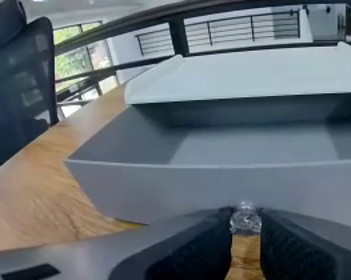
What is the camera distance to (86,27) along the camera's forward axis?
5840mm

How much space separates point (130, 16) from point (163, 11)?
19.3cm

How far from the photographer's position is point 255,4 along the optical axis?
23.10 inches

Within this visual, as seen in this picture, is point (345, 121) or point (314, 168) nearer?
point (314, 168)

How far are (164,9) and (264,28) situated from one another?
17.927 feet

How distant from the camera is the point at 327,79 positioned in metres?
0.123

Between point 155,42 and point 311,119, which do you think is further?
point 155,42

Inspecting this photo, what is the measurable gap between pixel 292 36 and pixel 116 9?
528.6 cm

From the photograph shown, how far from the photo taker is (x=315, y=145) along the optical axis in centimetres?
14.8

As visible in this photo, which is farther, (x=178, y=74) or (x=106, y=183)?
(x=178, y=74)

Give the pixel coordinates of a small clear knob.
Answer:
(246,219)

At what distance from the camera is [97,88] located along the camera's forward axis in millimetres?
6146

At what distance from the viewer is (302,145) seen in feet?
0.508

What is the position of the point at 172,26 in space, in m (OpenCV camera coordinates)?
(-0.036, -0.480, 0.795)

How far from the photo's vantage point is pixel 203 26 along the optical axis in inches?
226.01

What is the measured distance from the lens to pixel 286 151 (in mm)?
158

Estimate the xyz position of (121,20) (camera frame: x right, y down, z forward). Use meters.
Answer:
(-0.288, -0.552, 0.900)

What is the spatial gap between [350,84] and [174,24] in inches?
32.60
